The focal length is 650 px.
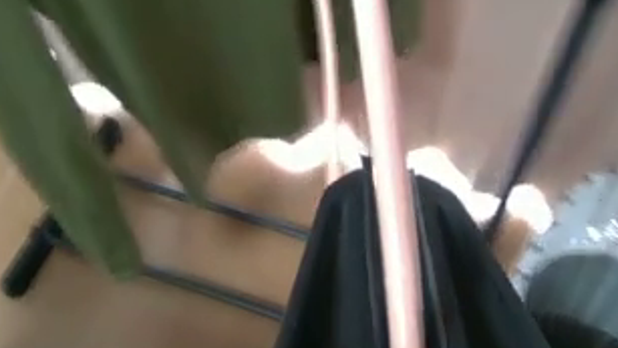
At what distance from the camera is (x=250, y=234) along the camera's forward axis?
118.6 cm

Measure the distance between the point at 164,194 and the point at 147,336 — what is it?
0.262 meters

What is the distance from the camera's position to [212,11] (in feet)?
2.410

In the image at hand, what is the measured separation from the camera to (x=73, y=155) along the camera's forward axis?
70.7cm

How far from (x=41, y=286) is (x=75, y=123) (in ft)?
1.982

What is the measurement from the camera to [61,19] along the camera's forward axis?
23.87 inches

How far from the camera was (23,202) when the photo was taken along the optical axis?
1.240 meters

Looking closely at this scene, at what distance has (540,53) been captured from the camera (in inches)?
38.19

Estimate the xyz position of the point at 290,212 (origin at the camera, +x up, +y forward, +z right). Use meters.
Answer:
(-0.071, 1.191, -0.031)

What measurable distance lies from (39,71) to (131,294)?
0.626m

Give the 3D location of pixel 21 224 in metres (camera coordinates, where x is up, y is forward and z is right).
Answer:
(-0.094, 1.222, -0.524)

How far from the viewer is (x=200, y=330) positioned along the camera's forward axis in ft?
3.661

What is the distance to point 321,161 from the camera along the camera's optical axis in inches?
48.98

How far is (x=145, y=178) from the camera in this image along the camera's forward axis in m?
1.234

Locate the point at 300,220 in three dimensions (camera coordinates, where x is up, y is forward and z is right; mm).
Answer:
(-85, 1186, -13)
